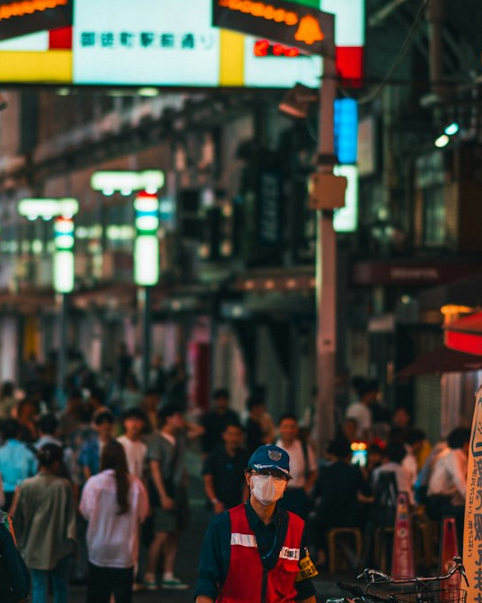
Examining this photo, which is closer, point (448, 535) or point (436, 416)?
point (448, 535)

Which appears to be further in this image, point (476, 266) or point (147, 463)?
point (476, 266)

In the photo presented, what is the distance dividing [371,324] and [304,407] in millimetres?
7522

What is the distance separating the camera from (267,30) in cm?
2240

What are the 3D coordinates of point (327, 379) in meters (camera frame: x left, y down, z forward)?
(-1.12, 1.01, 21.33)

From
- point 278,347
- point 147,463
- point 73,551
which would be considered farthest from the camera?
point 278,347

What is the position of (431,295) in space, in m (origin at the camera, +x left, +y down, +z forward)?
(-2.26, -0.07, 19.47)

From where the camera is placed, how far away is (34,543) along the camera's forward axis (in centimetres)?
1396

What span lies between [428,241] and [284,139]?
990cm

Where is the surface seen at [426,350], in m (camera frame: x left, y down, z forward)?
(-3.48, 0.92, 30.89)

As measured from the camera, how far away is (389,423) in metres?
24.0

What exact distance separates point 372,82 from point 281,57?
3.57 meters

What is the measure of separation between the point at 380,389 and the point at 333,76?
12179mm

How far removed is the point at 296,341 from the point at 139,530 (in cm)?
2317

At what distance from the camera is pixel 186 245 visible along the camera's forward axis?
48.5 m

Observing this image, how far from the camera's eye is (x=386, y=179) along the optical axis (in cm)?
3270

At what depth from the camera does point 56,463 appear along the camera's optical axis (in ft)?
46.9

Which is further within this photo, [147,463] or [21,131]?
[21,131]

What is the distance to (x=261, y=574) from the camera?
8051mm

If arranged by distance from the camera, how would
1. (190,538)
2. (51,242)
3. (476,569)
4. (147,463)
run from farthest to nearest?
(51,242), (190,538), (147,463), (476,569)

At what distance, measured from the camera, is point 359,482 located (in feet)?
60.6

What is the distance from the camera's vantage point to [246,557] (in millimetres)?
8069

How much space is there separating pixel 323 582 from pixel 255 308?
2256 cm
